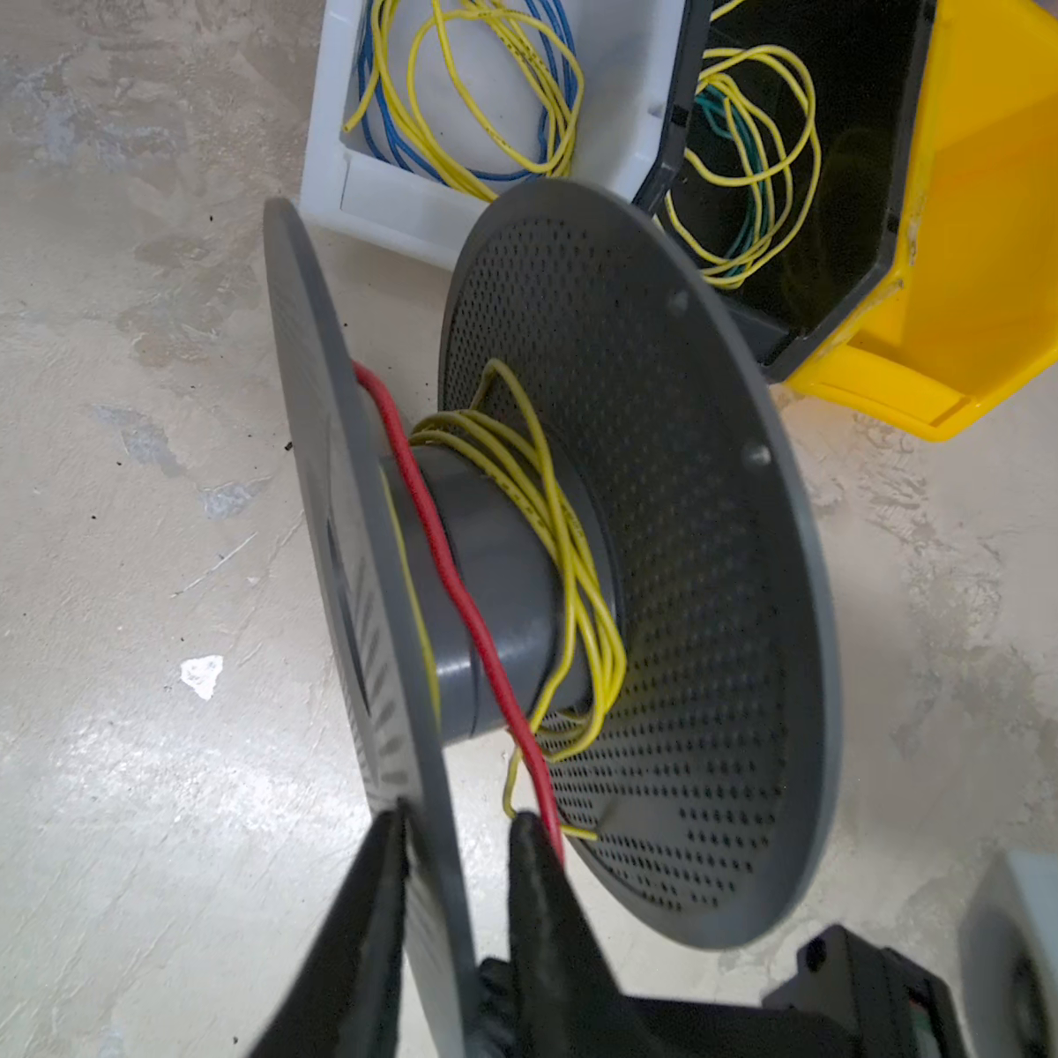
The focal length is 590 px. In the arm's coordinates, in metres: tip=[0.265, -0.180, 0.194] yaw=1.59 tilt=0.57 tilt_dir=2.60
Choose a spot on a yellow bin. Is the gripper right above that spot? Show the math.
Yellow bin: at (965, 321)
Where the gripper would land: (454, 853)
Error right in the picture ≈ 0.347 m
Error up in the picture ≈ 0.150 m
Picture right, in the arm's axes = (cos(yaw), sin(yaw)) = (cos(1.59), sin(1.59)) = (-0.019, 1.000)
Picture up, in the arm's axes = (-sin(yaw), cos(yaw)) = (-1.000, -0.019)
Move = error right × picture right + error up × picture up = 0.347 × (-0.019, 1.000) + 0.150 × (-1.000, -0.019) = (-0.157, 0.344) m
Goal = tip + move = (0.265, -0.180) + (-0.157, 0.344) = (0.108, 0.164) m
Distance to move = √((-0.157)² + 0.344²) = 0.378 m
Lined up (within 0.02 m)? 0.378 ≥ 0.02, so no
